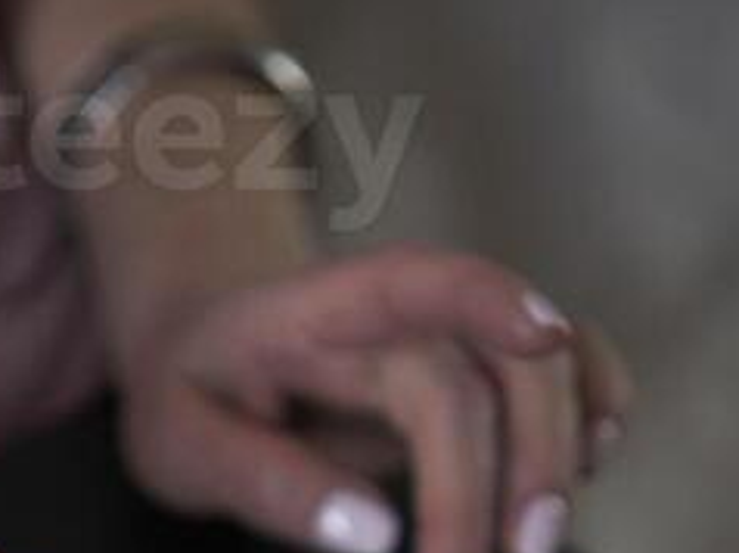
Out of the silver bracelet @ <187, 66> and the spot at <507, 97>, closest to the camera is the silver bracelet @ <187, 66>.
Looking through the camera, the spot at <656, 327> is about one hundred twenty-four centimetres away.
The spot at <66, 476> appears at a camera distance of one hundred four centimetres.
From the lens, the spot at <377, 82> is about one hundred thirty-one centimetres away.
